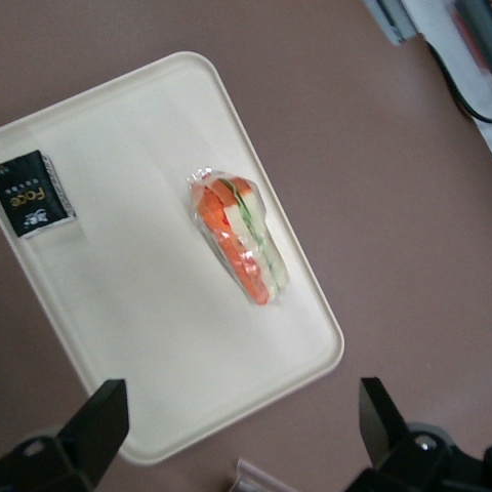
Judging from the image, the tray is about 39 cm long.
In reality, the tray is 27 cm wide.
